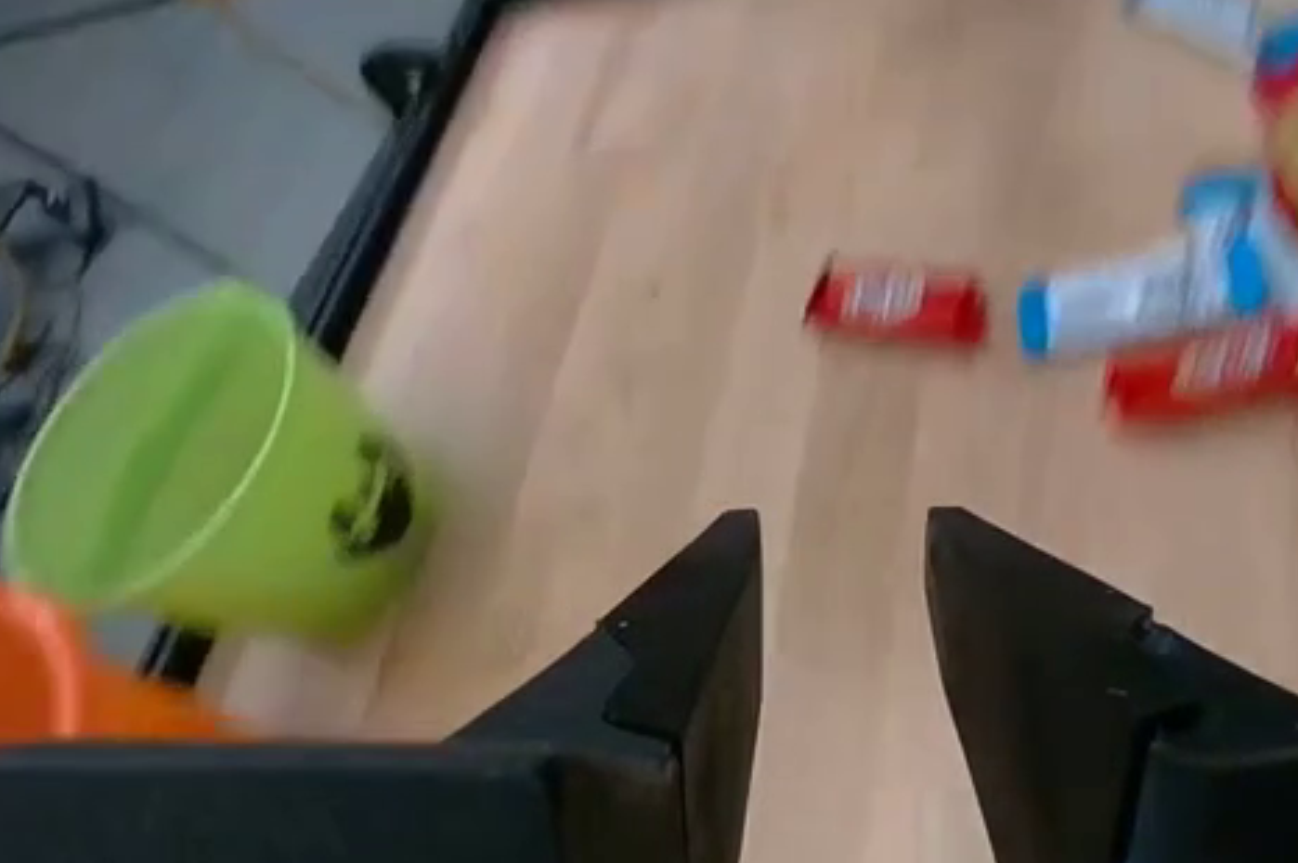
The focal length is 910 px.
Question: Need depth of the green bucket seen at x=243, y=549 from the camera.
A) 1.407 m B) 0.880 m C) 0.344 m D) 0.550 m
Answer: C

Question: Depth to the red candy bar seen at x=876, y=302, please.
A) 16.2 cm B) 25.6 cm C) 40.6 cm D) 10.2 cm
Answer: C

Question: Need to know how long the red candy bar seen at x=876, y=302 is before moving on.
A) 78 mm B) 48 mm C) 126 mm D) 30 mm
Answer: A

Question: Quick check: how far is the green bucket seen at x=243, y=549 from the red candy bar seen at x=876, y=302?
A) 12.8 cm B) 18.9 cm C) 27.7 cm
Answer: C

